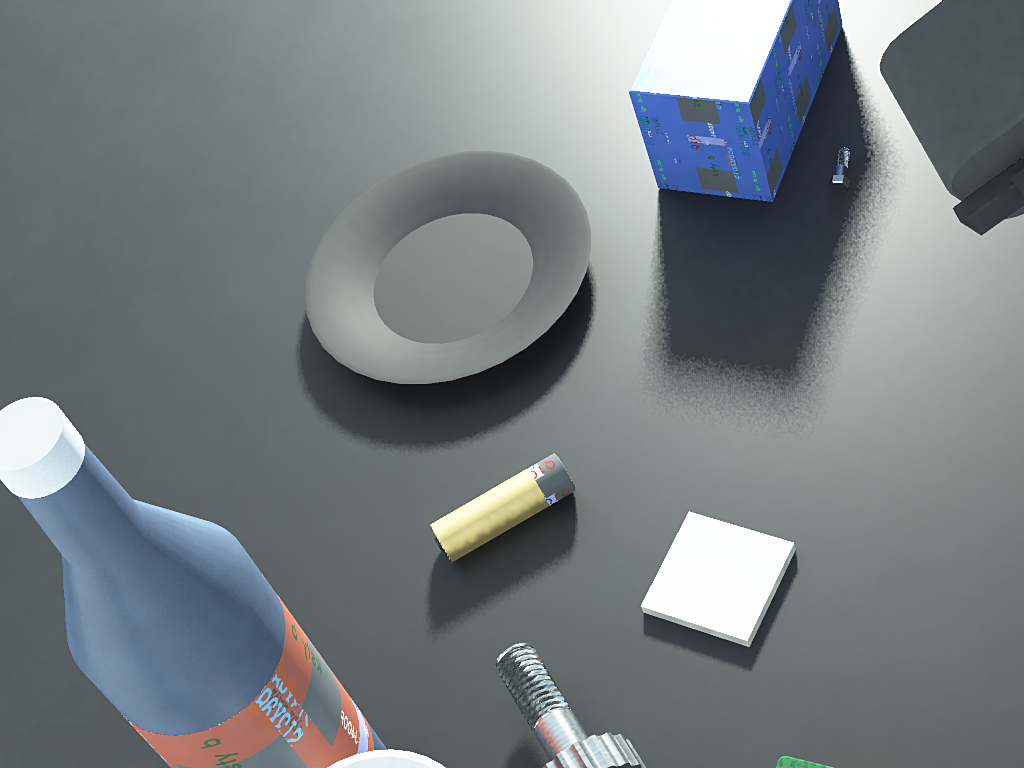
Say whether the plate @ (448, 267) sits closer to the lens than the tile @ (718, 578) does. Return JSON. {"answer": false}
what is distance of the bottle @ (175, 616) to the camera
Measure in cm. Return JSON. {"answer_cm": 70.8}
Tell which is farther away: pixel (204, 529) or the bolt @ (840, 177). Return JSON. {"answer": "bolt @ (840, 177)"}
what is the distance from camera to pixel (701, 175) minus the distance to pixel (600, 757)
Measure in cm. Return JSON. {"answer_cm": 21.7}
